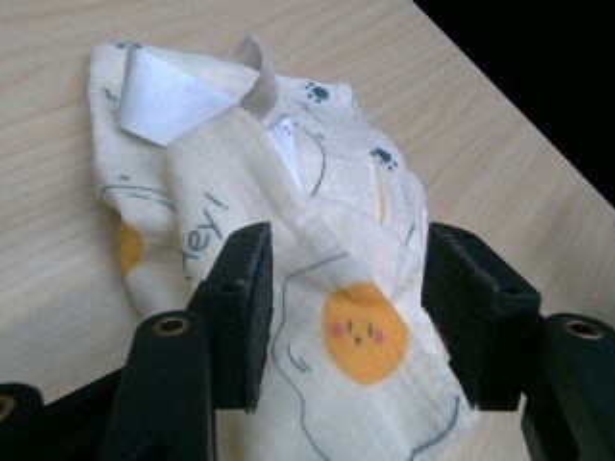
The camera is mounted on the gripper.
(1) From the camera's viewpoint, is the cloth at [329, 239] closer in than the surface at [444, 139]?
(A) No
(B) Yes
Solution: (B) Yes
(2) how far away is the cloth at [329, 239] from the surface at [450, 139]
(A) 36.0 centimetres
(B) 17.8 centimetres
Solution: (B) 17.8 centimetres
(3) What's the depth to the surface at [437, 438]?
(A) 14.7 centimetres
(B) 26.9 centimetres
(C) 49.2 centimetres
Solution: (A) 14.7 centimetres
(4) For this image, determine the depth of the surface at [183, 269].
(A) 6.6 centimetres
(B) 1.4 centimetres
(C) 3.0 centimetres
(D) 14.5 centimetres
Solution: (D) 14.5 centimetres
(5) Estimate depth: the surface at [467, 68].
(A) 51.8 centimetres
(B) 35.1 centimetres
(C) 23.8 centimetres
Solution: (B) 35.1 centimetres
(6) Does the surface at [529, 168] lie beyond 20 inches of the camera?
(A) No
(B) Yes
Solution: (A) No
